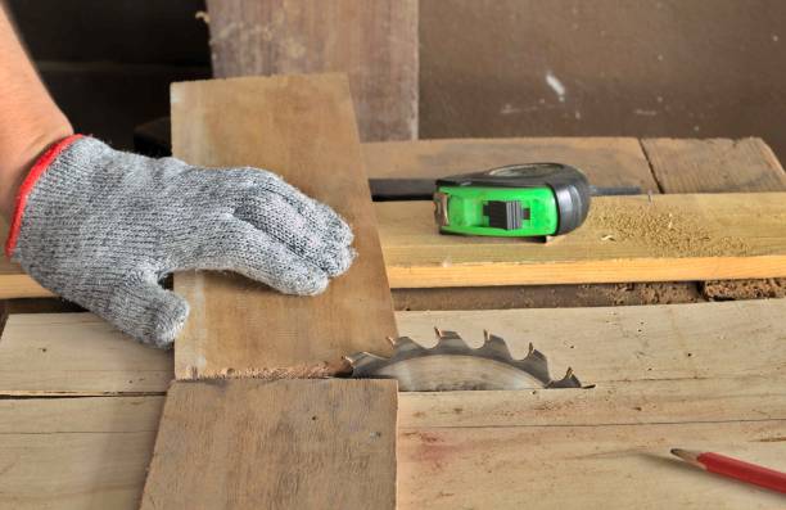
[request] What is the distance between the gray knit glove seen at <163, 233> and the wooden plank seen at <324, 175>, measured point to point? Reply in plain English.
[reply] 11cm or so.
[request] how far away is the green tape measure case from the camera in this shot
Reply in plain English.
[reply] The green tape measure case sits about 82cm away.
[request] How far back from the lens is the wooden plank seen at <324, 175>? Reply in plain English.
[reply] The depth is 87cm.
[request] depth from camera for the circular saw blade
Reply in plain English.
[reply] Looks like 75cm.
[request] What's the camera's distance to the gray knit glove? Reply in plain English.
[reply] It's 80cm away.
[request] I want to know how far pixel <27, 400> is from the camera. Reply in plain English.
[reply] About 75cm from the camera.
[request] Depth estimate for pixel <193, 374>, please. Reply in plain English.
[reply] 75cm, roughly.
